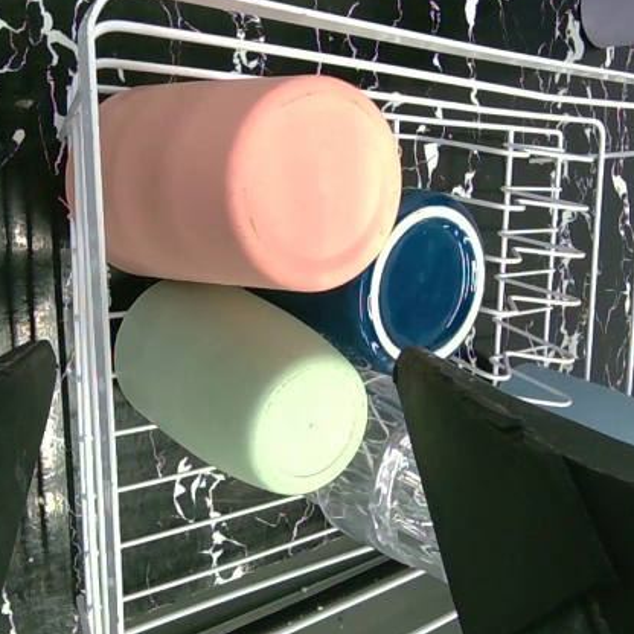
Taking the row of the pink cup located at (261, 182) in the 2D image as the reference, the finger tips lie below it.
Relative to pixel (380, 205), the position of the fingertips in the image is lower.
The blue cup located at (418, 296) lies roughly 13.5 centimetres from the fingertips.
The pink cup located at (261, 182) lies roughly 4.6 centimetres from the fingertips.
